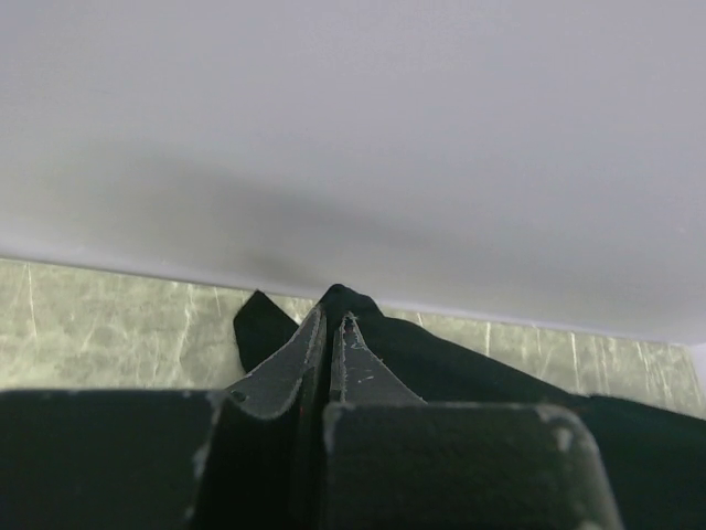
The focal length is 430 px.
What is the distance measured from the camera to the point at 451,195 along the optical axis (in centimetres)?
22.3

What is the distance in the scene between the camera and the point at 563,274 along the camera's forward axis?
13.69 inches

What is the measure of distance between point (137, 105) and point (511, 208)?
188mm

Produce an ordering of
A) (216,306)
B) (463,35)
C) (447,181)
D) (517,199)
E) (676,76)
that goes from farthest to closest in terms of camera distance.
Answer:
(216,306) > (517,199) > (447,181) > (676,76) > (463,35)

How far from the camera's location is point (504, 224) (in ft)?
0.846

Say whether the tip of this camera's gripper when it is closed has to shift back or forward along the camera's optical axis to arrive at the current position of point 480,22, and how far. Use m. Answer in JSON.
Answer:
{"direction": "back", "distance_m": 0.020}

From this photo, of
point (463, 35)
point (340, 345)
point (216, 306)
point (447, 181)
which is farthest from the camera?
point (216, 306)

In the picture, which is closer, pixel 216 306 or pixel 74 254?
pixel 74 254

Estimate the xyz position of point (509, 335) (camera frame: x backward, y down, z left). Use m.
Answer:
(-0.439, 0.069, -0.161)

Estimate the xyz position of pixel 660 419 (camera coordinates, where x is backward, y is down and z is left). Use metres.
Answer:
(-0.469, 0.166, -0.340)

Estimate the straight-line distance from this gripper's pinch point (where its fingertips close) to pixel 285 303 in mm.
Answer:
166

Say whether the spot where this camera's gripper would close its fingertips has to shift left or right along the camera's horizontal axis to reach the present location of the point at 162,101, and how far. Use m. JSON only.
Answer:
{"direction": "left", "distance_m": 0.060}

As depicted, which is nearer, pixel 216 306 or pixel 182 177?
pixel 182 177

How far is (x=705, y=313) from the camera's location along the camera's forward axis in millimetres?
503

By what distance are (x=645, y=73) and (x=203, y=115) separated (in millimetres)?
161

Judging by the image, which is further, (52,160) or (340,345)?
(52,160)

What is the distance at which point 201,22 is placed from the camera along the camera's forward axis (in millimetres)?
124

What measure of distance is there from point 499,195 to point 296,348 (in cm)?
16.1

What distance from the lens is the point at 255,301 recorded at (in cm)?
29.7

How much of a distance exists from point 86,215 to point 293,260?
118mm

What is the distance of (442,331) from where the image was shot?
387mm

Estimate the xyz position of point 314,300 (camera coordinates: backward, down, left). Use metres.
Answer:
(-0.325, 0.025, 0.027)

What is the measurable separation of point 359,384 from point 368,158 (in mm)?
127

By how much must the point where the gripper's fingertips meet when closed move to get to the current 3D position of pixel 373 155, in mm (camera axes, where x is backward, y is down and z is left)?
(-38, -67, -15)

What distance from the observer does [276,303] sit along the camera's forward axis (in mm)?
306

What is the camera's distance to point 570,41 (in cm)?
13.8

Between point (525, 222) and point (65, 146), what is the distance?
23.5 centimetres
